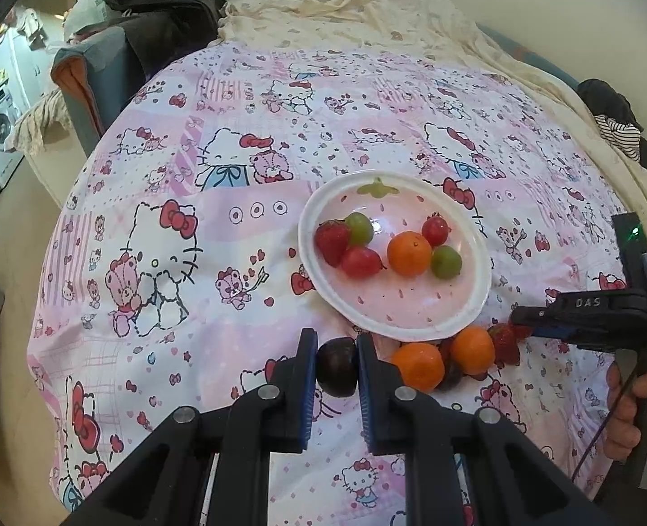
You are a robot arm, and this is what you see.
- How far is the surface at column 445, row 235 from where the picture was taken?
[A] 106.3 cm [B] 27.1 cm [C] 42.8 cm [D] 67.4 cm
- [B] 27.1 cm
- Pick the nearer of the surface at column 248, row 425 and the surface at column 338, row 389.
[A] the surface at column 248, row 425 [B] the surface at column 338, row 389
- [A] the surface at column 248, row 425
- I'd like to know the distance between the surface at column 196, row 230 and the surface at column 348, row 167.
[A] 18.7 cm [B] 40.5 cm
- [A] 18.7 cm
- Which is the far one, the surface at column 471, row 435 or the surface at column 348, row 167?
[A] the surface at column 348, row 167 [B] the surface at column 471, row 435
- [A] the surface at column 348, row 167
